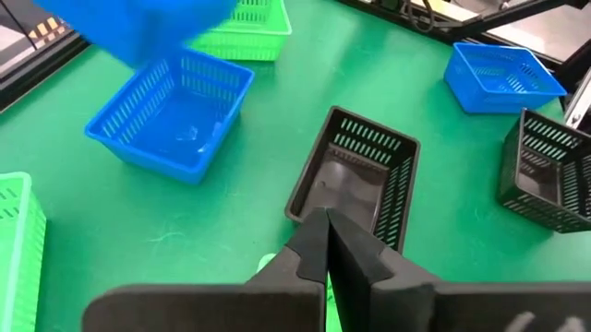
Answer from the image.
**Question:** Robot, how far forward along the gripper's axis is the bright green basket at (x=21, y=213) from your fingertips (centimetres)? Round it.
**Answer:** 10 centimetres.

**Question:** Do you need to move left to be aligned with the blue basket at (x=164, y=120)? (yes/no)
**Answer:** Yes.

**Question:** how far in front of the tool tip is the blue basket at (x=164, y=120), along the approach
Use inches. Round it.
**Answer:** 10 inches.

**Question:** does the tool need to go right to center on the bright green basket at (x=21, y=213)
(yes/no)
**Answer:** No.

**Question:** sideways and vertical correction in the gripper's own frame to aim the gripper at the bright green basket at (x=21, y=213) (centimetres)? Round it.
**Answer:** 22 centimetres to the left / 5 centimetres down.

